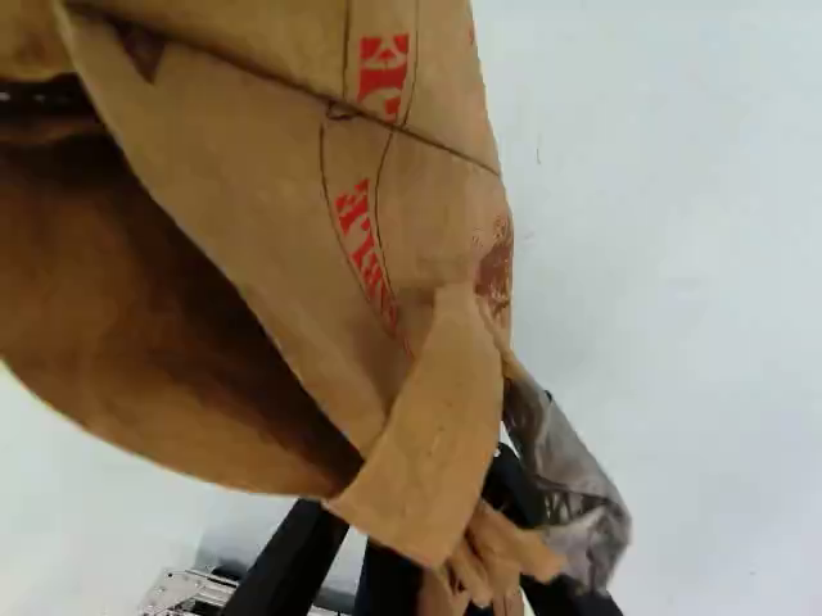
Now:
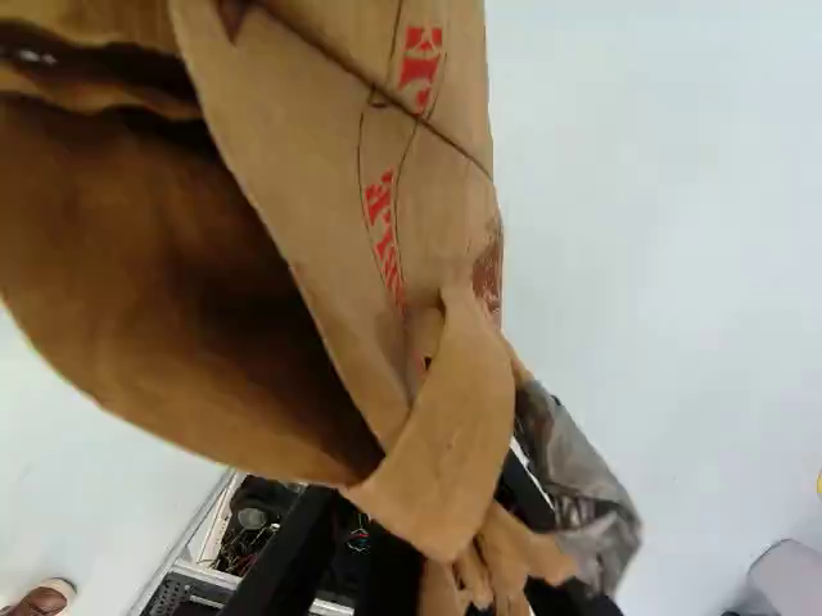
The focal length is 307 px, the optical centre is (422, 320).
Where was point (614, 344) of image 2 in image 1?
[713, 428]
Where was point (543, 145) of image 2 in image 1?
[644, 118]
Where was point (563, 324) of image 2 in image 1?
[643, 403]
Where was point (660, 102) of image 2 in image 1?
out of view
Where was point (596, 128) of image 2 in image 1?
[733, 93]
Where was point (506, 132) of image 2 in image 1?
[581, 93]
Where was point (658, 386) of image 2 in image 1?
[760, 478]
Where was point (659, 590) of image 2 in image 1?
out of view
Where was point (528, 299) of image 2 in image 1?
[594, 369]
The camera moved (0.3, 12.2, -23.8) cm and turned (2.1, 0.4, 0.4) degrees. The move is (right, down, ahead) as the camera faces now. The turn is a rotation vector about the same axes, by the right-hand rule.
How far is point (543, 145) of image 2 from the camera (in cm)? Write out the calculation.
Match in image 1: (644, 118)
Lens distortion: small
Without the rotation = (644, 118) rotated by (-2.1, -0.4, -0.4) degrees = (634, 133)
Parallax in x = 634 - 543 = 91 px
Pixels from centre = 634 - 422 = 212 px
Depth = (focal length * move right - pixels from centre * move ahead) / parallax = (307 * 0.3 - 212 * (-23.8)) / 91 = (92.1 - (-5045.6)) / 91 = 5137.7 / 91 = 56.5 cm
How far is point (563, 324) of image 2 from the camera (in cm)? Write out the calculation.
Match in image 1: (643, 403)
Lens distortion: small
Without the rotation = (643, 403) rotated by (-2.1, -0.4, -0.4) degrees = (643, 413)
Parallax in y = 413 - 324 = 89 px
Pixels from centre = 413 - 320 = 93 px
Depth = (focal length * move down - pixels from centre * move ahead) / parallax = (307 * 12.2 - 93 * (-23.8)) / 89 = (3745.4 - (-2213.4)) / 89 = 5958.8 / 89 = 67.0 cm
